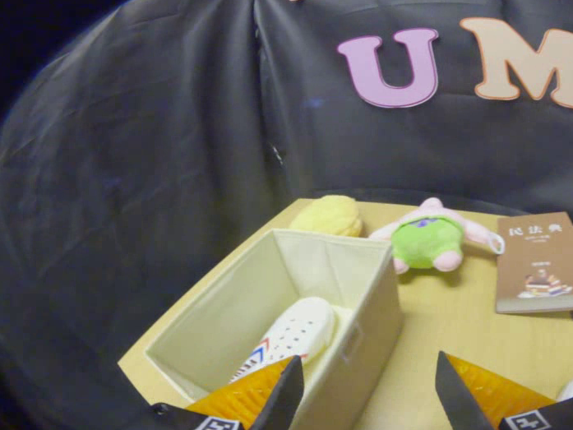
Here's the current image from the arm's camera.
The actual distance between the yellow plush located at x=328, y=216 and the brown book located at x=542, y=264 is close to 43.0cm.
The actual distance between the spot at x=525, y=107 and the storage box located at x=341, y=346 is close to 74.7cm.
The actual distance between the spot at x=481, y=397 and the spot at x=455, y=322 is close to 31.8cm.
